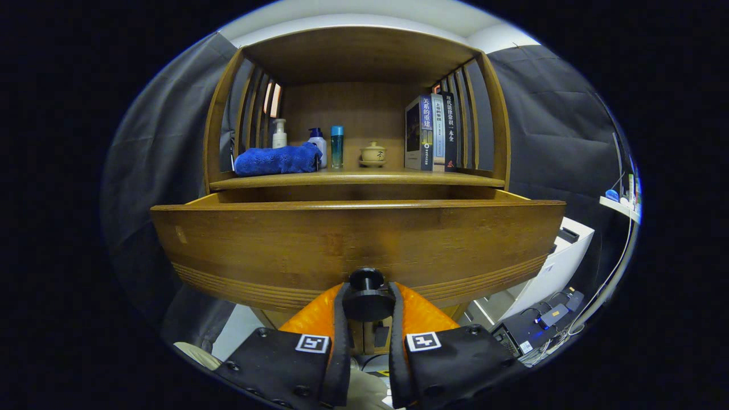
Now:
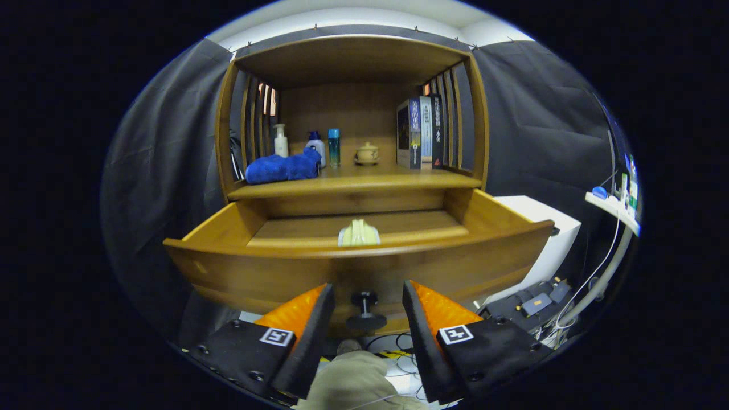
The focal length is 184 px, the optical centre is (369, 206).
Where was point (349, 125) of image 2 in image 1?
[355, 125]
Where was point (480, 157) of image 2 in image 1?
[501, 153]
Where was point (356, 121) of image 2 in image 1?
[362, 120]
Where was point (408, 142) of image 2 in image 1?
[419, 141]
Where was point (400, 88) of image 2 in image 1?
[408, 89]
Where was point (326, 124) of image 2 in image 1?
[329, 123]
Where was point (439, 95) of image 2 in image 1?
[451, 94]
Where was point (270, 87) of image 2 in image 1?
[274, 82]
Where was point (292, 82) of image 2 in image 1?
[297, 78]
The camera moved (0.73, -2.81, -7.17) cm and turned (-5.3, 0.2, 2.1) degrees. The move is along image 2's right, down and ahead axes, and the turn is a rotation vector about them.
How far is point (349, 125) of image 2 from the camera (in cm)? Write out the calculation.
Same point in image 1: (355, 125)
Lens distortion: too large to triangulate
Depth by eye ≈ 62.2 cm
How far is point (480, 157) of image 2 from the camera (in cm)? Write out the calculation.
Same point in image 1: (501, 153)
Lens distortion: too large to triangulate
Depth by eye ≈ 32.2 cm
